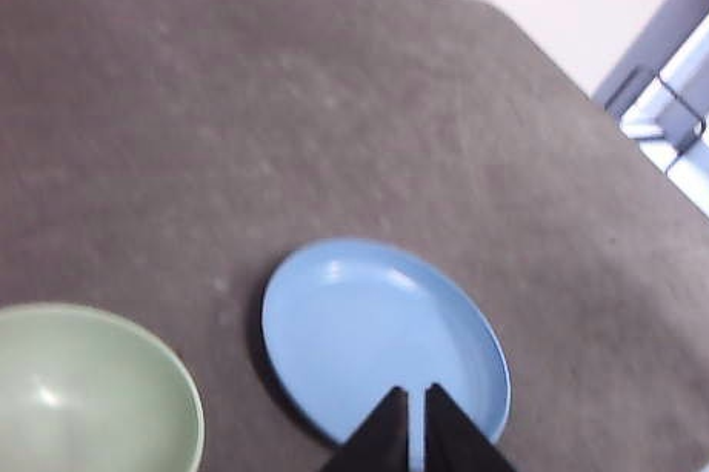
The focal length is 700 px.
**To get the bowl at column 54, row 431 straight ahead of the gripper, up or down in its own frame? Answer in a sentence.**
For pointing at the bowl at column 54, row 431, the required vertical shift in the tool frame is down.

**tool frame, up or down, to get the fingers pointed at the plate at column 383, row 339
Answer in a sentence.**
For pointing at the plate at column 383, row 339, the required vertical shift in the gripper's frame is down.

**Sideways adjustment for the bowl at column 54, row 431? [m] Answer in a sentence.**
To be in line with the bowl at column 54, row 431, the fingertips should slide 0.197m left.

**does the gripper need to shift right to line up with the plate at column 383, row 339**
No.

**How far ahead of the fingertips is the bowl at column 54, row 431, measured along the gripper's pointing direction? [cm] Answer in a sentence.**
In the pointing direction, the distance still to close between the jaws and the bowl at column 54, row 431 is 21.4cm.

